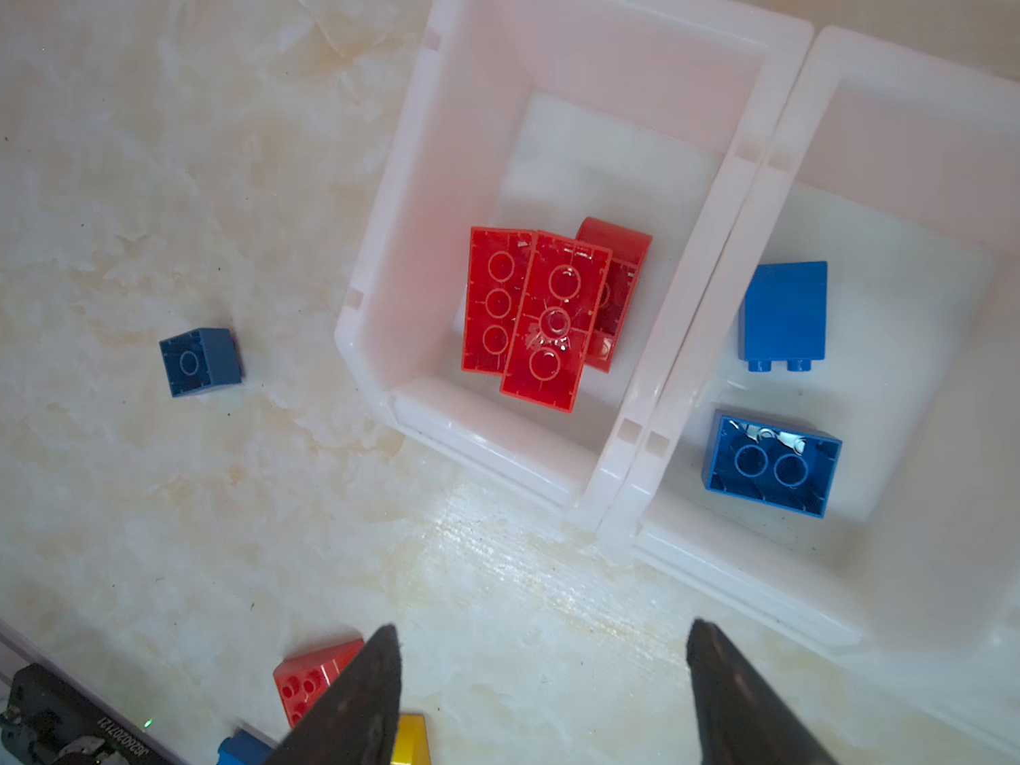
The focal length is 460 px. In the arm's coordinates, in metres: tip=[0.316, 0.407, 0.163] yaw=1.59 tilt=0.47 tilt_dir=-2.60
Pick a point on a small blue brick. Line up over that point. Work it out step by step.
Small blue brick: pixel (199, 354)
Going straight down, the gripper lands at: (593, 511)
Gap right in the image ≈ -0.232 m
Gap up in the image ≈ 0.059 m
Image right, in the arm's axes = (cos(yaw), sin(yaw)) = (cos(1.59), sin(1.59)) = (-0.019, 1.000)
Image up, in the arm's axes = (-sin(yaw), cos(yaw)) = (-1.000, -0.019)
Move = gap right · image right + gap up · image up = -0.232 · (-0.019, 1.000) + 0.059 · (-1.000, -0.019) = (-0.055, -0.233) m
New position = tip + move = (0.316, 0.407) + (-0.055, -0.233) = (0.261, 0.174) m
Distance to move = √((-0.055)² + (-0.233)²) = 0.239 m
Lined up already (within 0.02 m)? 0.239 ≥ 0.02, so no
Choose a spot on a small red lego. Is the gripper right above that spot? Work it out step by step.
Small red lego: pixel (570, 264)
Going straight down, the gripper lands at: (593, 511)
Gap right in the image ≈ -0.010 m
Gap up in the image ≈ 0.092 m
Image right, in the arm's axes = (cos(yaw), sin(yaw)) = (cos(1.59), sin(1.59)) = (-0.019, 1.000)
Image up, in the arm's axes = (-sin(yaw), cos(yaw)) = (-1.000, -0.019)
Move = gap right · image right + gap up · image up = -0.010 · (-0.019, 1.000) + 0.092 · (-1.000, -0.019) = (-0.092, -0.012) m
New position = tip + move = (0.316, 0.407) + (-0.092, -0.012) = (0.224, 0.395) m
Distance to move = √((-0.092)² + (-0.012)²) = 0.093 m
Lined up (within 0.02 m)? 0.093 ≥ 0.02, so no
